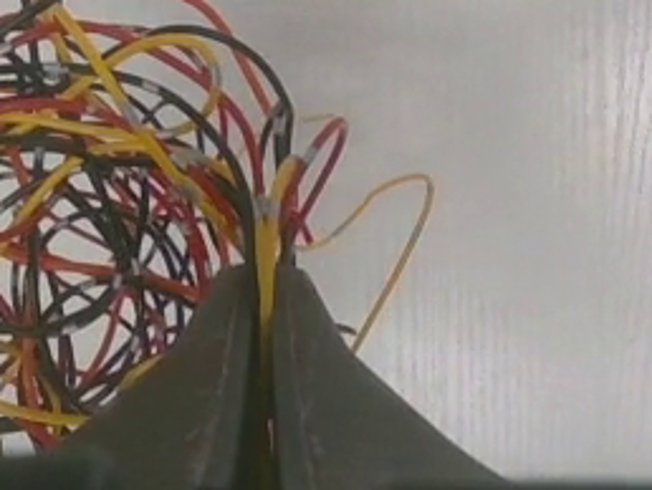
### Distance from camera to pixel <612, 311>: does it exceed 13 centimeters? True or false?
true

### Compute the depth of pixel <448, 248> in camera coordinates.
Pixel <448, 248> sits about 31.3 centimeters away.

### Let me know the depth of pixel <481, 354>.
31.8 centimeters from the camera.

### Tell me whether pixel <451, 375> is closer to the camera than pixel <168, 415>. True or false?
false

